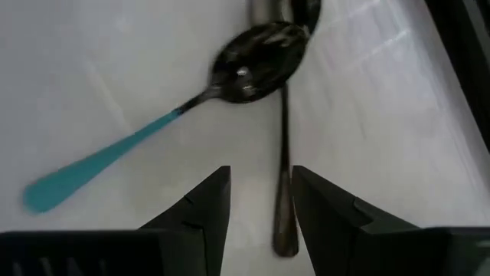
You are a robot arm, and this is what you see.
If a plate must go to the right of both the teal handle at column 113, row 151 and the all-metal spoon at column 285, row 176 in the image, which one must it go beside, the all-metal spoon at column 285, row 176 or the teal handle at column 113, row 151?
Options: the all-metal spoon | the teal handle

the all-metal spoon

If the arm is centered on the all-metal spoon at column 285, row 176 and needs to be centered on the teal handle at column 113, row 151, does it move left or right in the camera view?
Options: left | right

left

